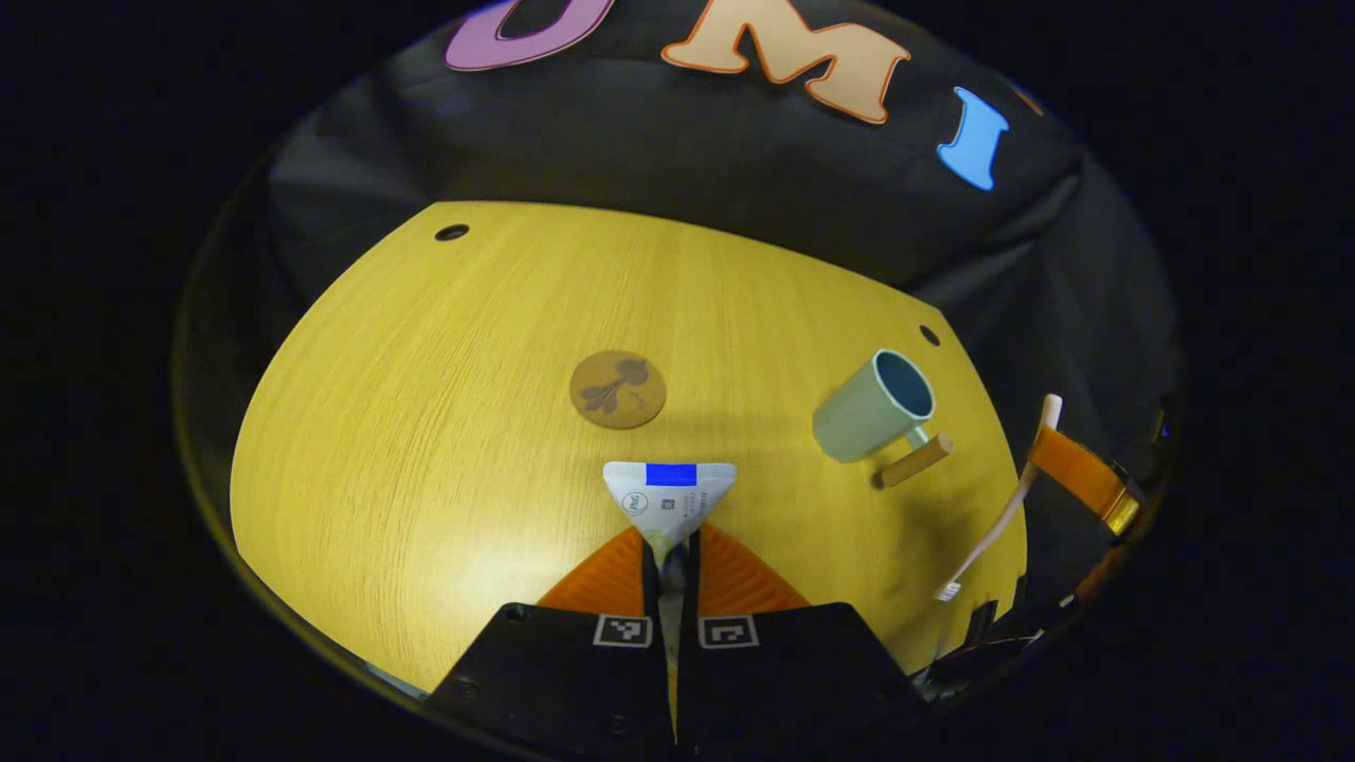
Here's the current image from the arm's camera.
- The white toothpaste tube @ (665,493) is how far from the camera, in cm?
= 12.4
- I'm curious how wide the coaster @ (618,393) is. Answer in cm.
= 7.8
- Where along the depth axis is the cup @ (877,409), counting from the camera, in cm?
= 21.8
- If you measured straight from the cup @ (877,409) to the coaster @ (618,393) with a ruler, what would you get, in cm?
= 20.0
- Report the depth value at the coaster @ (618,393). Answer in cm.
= 26.7
